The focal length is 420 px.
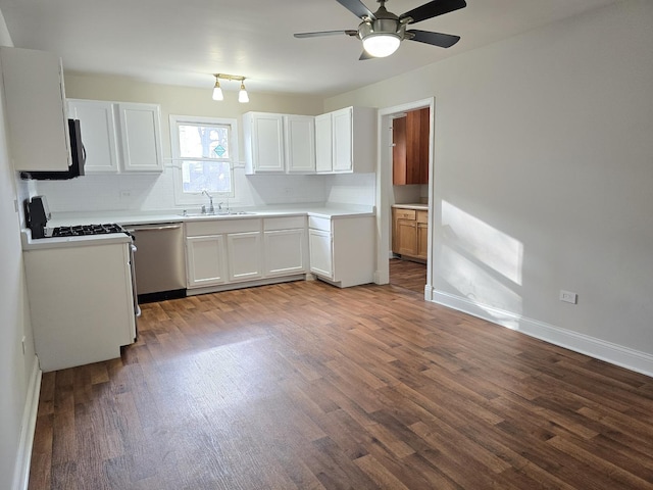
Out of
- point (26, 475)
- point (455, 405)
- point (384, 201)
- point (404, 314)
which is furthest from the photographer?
point (384, 201)

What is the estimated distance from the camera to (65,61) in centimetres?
404

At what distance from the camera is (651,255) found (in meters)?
2.80

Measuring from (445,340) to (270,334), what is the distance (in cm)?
148

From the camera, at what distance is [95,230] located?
142 inches

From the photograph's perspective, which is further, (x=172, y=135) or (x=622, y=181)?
(x=172, y=135)

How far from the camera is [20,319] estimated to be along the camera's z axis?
246 cm

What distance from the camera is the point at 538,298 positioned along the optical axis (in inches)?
138

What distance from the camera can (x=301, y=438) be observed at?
7.25 feet

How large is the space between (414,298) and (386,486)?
9.88ft

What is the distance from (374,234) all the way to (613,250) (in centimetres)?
276

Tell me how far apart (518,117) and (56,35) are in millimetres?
3740

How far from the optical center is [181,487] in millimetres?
1871

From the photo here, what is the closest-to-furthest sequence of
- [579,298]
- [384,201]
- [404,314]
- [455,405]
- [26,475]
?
[26,475]
[455,405]
[579,298]
[404,314]
[384,201]

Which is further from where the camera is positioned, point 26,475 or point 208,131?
point 208,131

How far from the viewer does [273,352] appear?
329cm

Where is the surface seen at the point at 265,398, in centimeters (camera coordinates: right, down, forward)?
(-37, 95, 262)

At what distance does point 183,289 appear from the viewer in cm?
490

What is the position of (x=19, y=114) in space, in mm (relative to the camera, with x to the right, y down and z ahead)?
(-2056, -872, 2850)

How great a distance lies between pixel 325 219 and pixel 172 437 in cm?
330

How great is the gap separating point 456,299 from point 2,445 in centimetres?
374

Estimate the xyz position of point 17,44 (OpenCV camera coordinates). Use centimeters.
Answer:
(-253, -164, 348)

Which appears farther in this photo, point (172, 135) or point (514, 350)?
point (172, 135)
